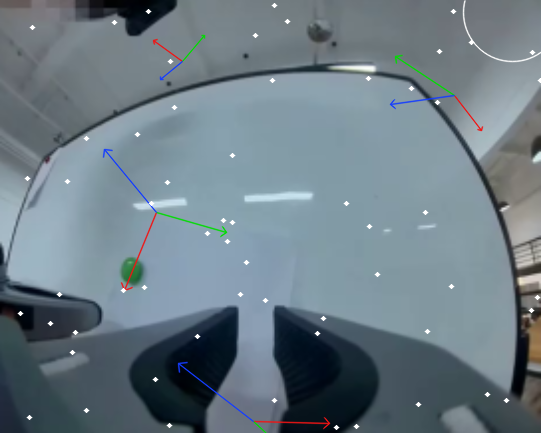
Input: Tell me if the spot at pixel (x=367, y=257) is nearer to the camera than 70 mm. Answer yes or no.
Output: No
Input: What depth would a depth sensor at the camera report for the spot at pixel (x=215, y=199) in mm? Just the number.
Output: 193
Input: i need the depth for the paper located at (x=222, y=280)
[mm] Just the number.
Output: 157
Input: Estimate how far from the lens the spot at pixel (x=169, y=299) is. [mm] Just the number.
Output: 150
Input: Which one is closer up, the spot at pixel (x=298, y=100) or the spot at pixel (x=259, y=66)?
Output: spot at pixel (x=298, y=100)
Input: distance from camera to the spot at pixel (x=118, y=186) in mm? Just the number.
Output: 215
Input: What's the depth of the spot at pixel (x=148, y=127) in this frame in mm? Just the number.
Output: 268
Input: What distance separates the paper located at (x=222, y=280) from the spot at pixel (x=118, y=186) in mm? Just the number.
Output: 230
